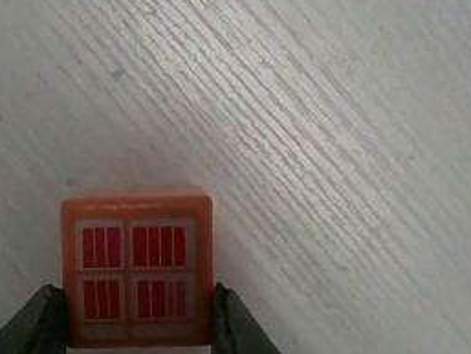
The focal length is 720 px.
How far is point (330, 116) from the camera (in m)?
0.17
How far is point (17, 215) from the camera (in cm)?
16.8
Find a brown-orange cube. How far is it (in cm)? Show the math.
Position in the image: (138, 250)
Edge pixels: (136, 193), (136, 345)
Size in the image = 345 - 193 = 152 px
Real size: about 3.0 cm
Depth = focal length * real size / size in the image = 720 * 3.0 / 152 = 14.2 cm
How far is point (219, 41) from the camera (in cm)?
16.4
